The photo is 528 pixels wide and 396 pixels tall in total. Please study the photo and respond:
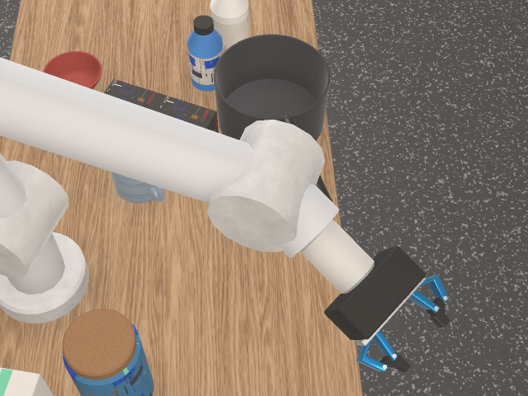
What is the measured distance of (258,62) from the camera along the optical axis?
1.201m

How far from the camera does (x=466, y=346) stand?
198.2cm

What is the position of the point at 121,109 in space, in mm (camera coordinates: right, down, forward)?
(-137, -85, 736)

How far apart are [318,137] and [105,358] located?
20.11 inches

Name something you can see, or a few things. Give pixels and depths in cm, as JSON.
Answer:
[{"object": "bowl", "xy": [76, 68], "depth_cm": 124.2}, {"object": "bottle", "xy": [204, 52], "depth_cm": 115.3}]

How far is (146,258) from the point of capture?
1.047 meters

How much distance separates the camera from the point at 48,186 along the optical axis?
2.909ft

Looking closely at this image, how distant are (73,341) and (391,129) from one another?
1731 millimetres

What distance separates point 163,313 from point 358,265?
0.331 meters

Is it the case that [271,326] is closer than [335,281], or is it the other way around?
[335,281]

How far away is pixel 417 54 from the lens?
258.6 cm

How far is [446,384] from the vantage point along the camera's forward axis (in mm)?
1922

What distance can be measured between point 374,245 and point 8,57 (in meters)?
1.383

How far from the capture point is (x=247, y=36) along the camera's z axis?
123.9 centimetres

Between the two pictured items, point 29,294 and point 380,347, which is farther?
point 29,294

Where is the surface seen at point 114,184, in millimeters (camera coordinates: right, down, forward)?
(-215, -20, 1099)

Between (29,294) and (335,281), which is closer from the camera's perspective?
(335,281)

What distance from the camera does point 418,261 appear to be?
212.6cm
